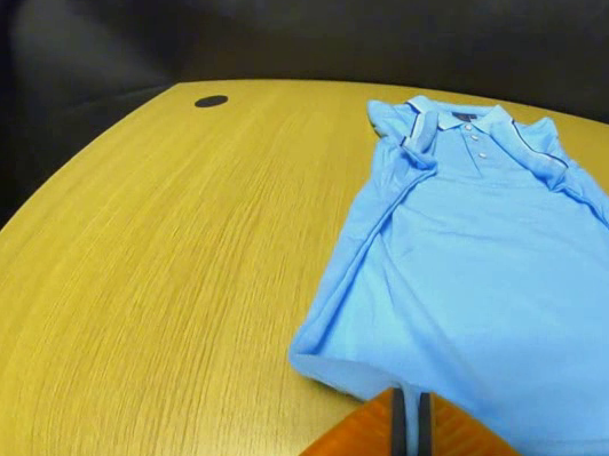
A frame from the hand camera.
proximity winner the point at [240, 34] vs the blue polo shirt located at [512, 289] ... The blue polo shirt located at [512, 289]
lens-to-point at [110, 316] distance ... 22.9 cm
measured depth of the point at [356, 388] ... 16.0 cm
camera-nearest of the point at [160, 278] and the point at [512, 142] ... The point at [160, 278]
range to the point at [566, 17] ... 40.9 cm
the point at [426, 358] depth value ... 18.6 cm
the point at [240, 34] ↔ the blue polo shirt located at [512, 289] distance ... 59.6 cm
